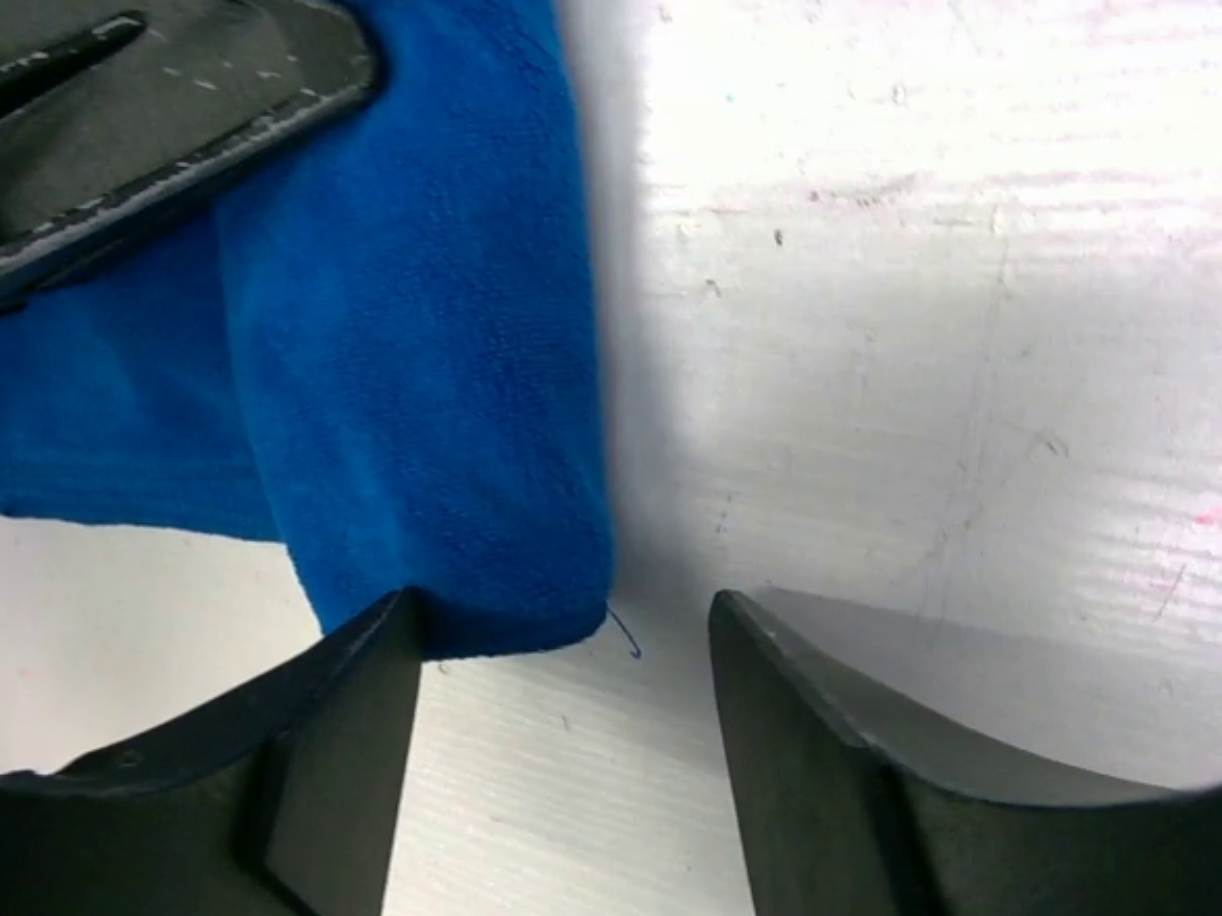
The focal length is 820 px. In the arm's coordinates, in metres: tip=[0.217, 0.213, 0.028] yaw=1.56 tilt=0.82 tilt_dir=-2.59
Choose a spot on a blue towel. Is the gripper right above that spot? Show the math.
Blue towel: at (344, 369)
Going straight down, the gripper lands at: (564, 611)
Gap right in the image ~ -0.040 m
Gap up in the image ~ 0.044 m
Image right, in the arm's axes = (cos(yaw), sin(yaw)) = (cos(1.56), sin(1.56)) = (0.011, 1.000)
Image up, in the arm's axes = (-sin(yaw), cos(yaw)) = (-1.000, 0.011)
Move = gap right * image right + gap up * image up = -0.040 * (0.011, 1.000) + 0.044 * (-1.000, 0.011) = (-0.044, -0.040) m
New position = tip + move = (0.217, 0.213) + (-0.044, -0.040) = (0.173, 0.173) m
Length of the move = sqrt((-0.044)**2 + (-0.040)**2) = 0.059 m
Lined up (within 0.02 m)? 0.059 >= 0.02, so no
